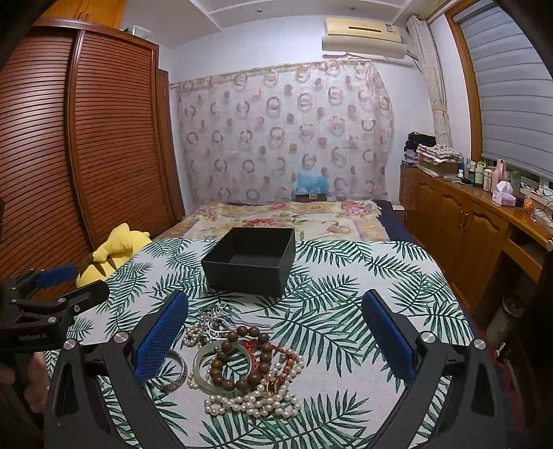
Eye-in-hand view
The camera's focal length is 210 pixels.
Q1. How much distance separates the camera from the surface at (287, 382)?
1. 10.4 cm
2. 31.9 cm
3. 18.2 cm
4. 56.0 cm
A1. 3

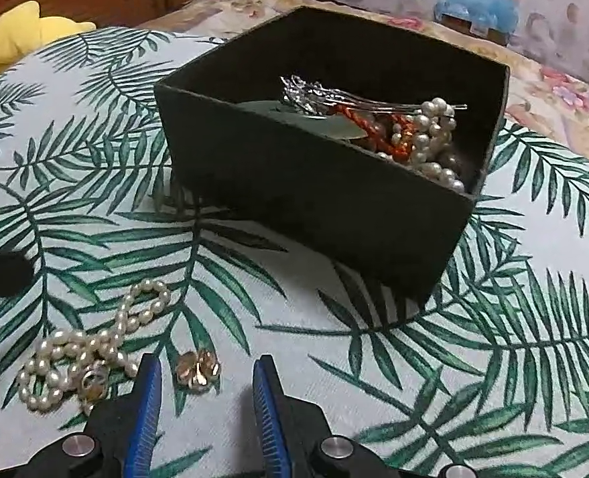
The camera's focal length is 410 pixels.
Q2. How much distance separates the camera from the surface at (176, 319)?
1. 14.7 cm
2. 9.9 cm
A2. 1

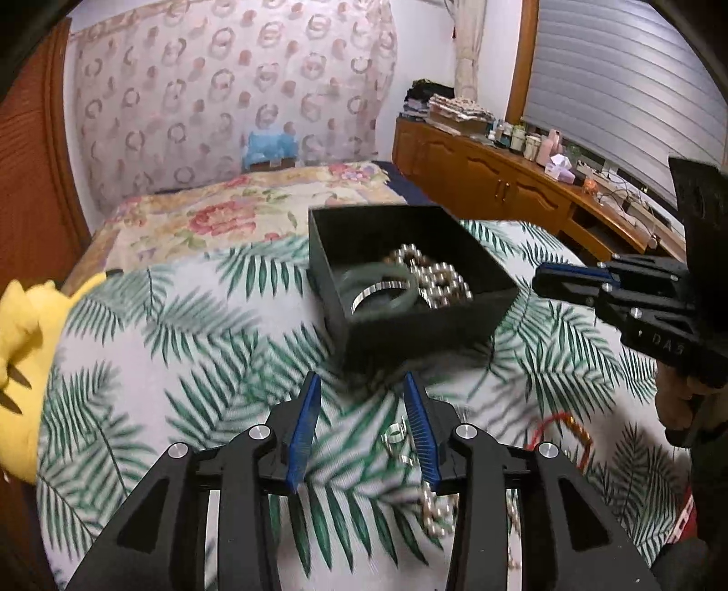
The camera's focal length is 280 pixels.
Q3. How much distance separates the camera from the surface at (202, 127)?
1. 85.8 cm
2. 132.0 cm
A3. 2

